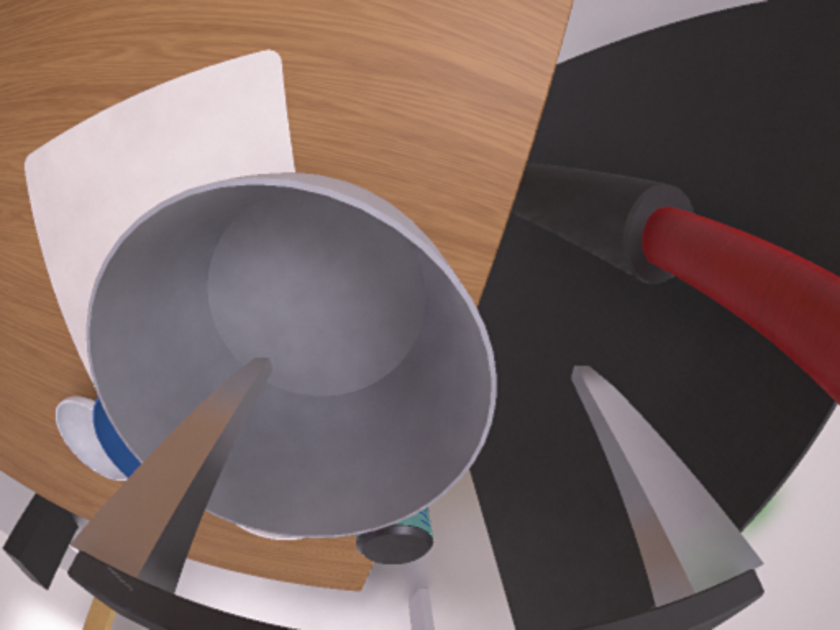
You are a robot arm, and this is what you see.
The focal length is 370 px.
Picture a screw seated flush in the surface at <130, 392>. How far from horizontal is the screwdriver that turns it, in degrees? 1
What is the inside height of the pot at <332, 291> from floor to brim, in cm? 13.2
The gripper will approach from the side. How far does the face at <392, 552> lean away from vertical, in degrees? 90
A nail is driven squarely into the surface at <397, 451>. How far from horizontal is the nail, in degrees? 3
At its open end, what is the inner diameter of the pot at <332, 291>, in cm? 19.9
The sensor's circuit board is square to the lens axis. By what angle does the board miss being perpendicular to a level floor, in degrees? 65
